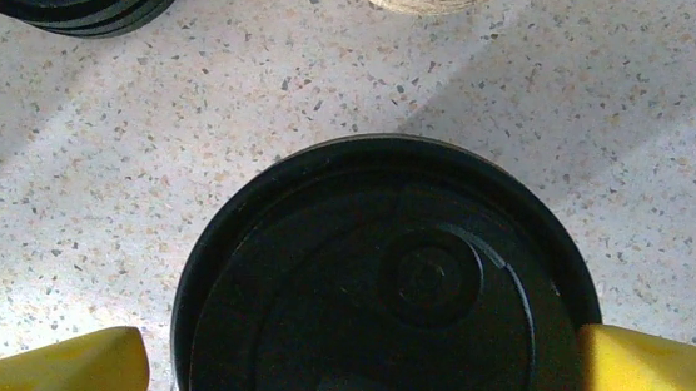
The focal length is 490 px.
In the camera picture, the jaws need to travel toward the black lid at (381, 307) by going up.
